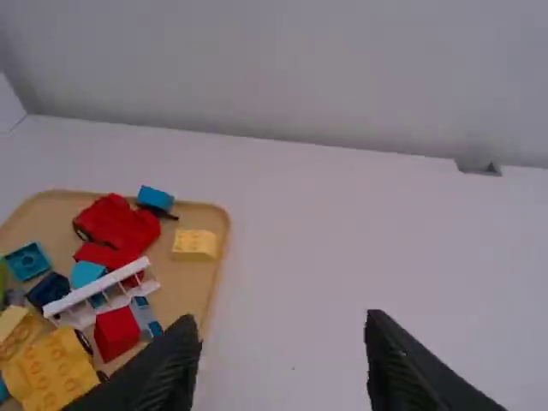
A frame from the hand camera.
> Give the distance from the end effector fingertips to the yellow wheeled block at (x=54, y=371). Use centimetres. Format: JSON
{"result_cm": 28.2}
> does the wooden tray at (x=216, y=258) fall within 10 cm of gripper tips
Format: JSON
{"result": false}
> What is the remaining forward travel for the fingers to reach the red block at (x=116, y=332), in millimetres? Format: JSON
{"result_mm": 149}
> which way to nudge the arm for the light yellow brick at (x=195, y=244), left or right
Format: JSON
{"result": "left"}
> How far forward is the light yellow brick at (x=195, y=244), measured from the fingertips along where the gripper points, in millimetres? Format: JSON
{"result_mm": 250}
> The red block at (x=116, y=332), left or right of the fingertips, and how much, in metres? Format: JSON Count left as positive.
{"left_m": 0.148}
